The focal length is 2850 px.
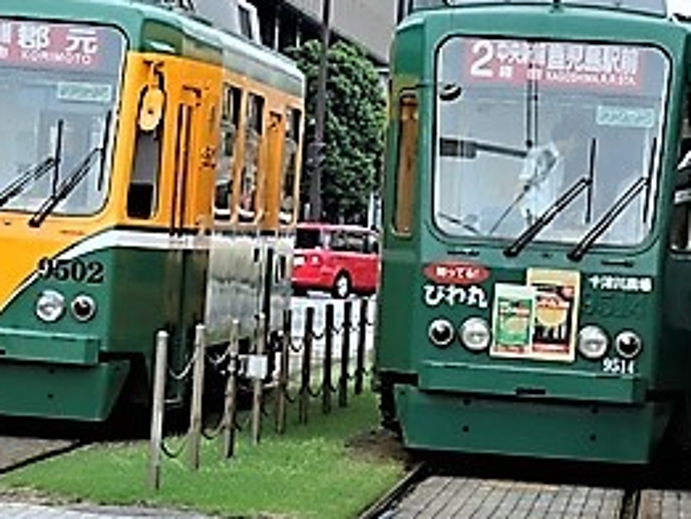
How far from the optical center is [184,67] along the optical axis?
2056cm

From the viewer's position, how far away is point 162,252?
20458 mm

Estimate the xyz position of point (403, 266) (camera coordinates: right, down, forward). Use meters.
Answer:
(0.39, 0.04, 19.29)

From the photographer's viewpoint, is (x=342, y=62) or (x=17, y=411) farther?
(x=342, y=62)

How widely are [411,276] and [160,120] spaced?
2.26 m

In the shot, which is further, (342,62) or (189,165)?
(342,62)

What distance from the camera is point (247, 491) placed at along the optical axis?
17040mm

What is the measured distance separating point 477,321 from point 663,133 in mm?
1760

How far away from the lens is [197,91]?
21.1 metres

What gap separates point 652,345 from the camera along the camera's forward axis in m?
18.8

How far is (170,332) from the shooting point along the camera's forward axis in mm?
20816

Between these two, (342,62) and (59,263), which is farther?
(342,62)

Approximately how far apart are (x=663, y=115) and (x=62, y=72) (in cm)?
420

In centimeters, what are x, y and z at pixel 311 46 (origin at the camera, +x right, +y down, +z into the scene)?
(-91, -567, 7565)

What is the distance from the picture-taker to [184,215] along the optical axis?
2091 centimetres

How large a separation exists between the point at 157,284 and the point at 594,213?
3369mm

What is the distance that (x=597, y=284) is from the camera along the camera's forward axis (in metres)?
18.9

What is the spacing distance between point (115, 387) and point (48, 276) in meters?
0.95

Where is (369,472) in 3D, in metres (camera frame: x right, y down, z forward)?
(0.16, 1.41, 18.92)

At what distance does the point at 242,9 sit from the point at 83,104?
5167mm

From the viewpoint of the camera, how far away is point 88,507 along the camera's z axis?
16.0m
